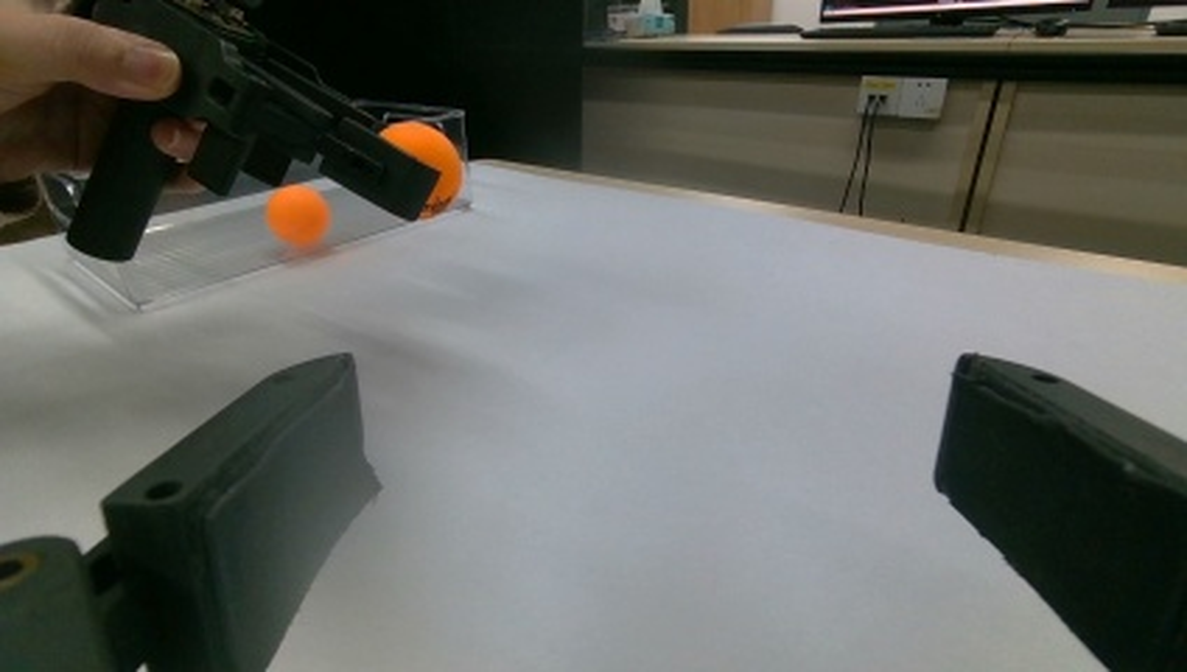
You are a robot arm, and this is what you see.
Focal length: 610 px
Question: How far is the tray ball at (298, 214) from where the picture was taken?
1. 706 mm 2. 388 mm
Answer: 2

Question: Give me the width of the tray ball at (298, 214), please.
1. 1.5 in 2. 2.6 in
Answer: 1

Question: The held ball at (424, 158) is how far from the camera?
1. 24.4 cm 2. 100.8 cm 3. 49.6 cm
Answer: 1

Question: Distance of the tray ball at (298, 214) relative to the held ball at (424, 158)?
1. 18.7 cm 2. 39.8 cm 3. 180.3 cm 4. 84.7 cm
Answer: 1

